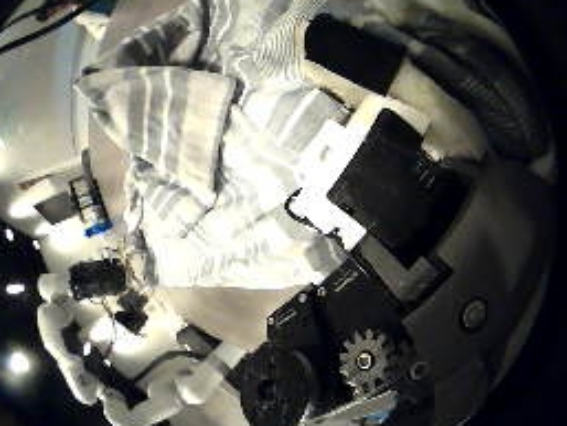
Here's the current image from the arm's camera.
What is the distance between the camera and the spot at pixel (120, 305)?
approx. 25.3 cm
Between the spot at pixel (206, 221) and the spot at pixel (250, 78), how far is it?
approx. 16.0 cm
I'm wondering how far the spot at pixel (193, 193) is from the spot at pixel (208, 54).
approx. 15.0 cm
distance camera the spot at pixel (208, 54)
approx. 10.3 cm
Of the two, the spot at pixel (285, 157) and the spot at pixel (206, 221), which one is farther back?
the spot at pixel (206, 221)
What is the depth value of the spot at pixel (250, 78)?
approx. 10.2 cm
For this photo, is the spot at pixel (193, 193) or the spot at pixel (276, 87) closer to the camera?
the spot at pixel (276, 87)
